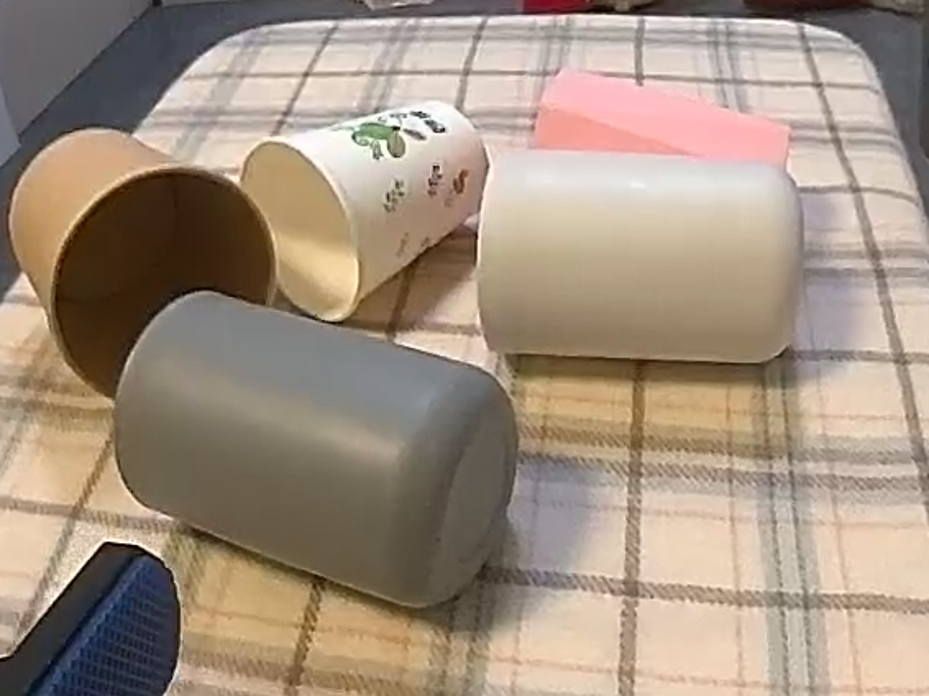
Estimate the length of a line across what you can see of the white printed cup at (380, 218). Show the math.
Real size ≈ 6.0 cm
Edge pixels: (346, 121), (400, 274)
Size in the image = √((400 - 346)² + (274 - 121)²) = 162 px
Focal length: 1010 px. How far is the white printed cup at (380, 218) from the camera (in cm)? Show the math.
Depth = focal length × real size / size in the image = 1010 × 6.0 / 162 = 37.4 cm
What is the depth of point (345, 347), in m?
0.267
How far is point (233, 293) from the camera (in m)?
0.366
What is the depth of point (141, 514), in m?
0.301
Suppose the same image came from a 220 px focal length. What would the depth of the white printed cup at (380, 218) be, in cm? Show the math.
Depth = focal length × real size / size in the image = 220 × 6.0 / 162 = 8.1 cm
